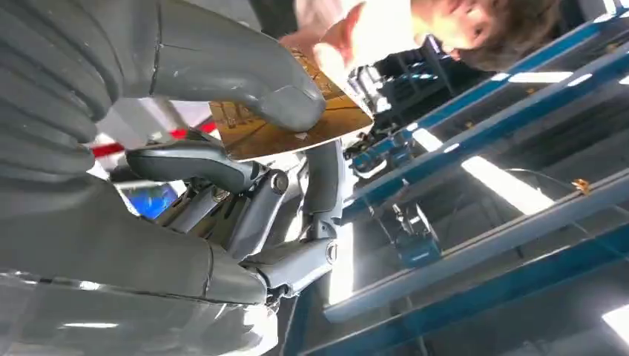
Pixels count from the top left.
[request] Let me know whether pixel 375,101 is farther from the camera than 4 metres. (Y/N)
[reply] N
